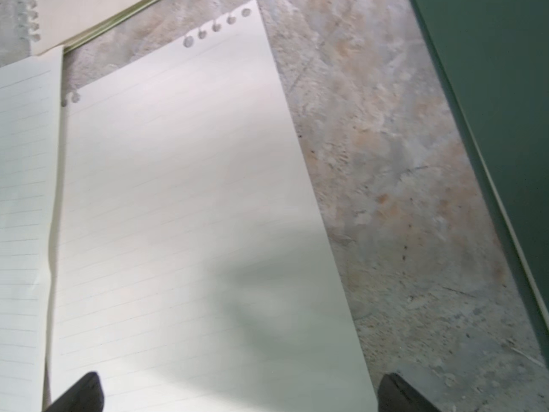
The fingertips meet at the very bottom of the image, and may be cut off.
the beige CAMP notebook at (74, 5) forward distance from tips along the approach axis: 7.6 in
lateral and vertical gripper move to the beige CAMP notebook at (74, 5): left by 4.8 in / up by 5.1 in
